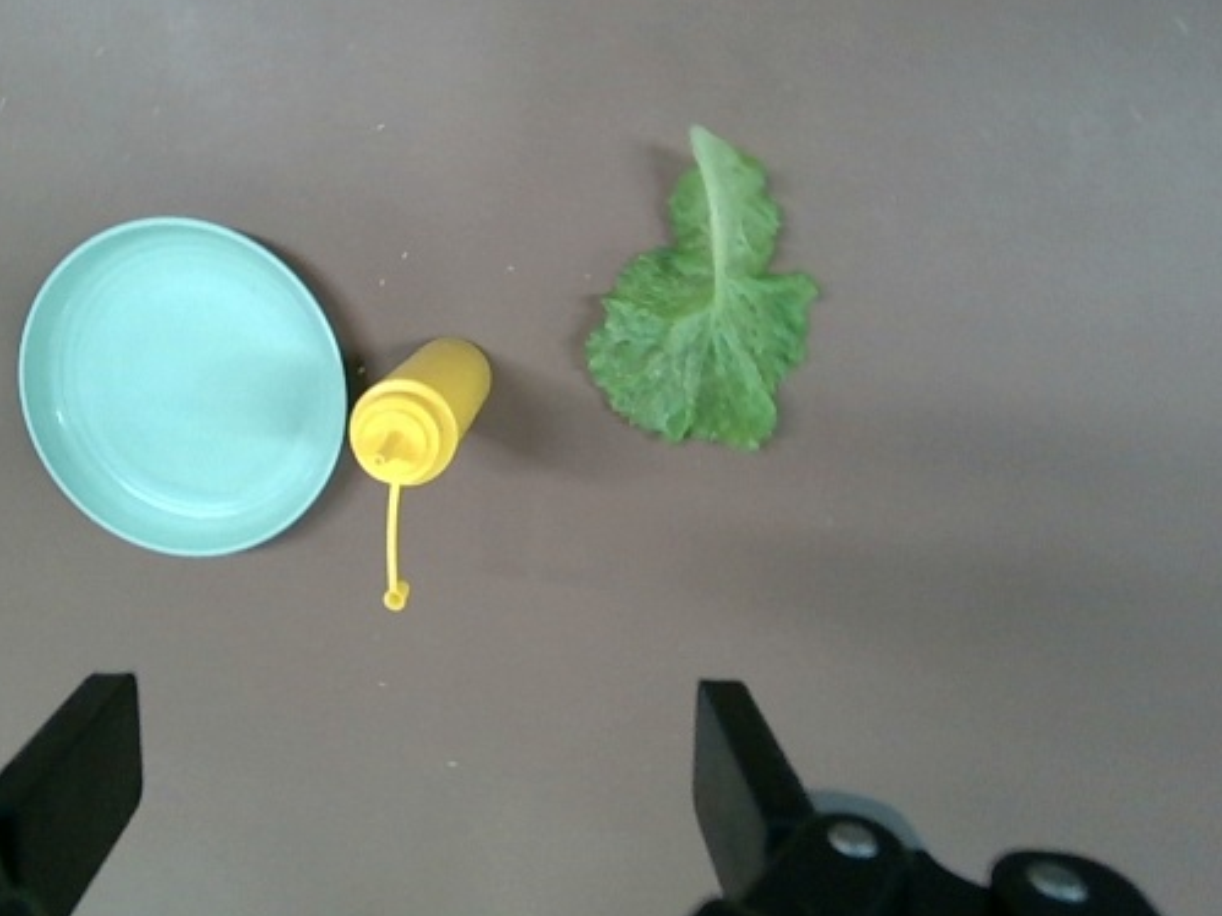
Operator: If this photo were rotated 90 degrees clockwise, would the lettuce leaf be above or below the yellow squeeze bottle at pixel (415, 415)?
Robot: below
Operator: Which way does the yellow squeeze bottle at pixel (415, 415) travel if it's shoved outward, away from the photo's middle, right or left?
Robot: left
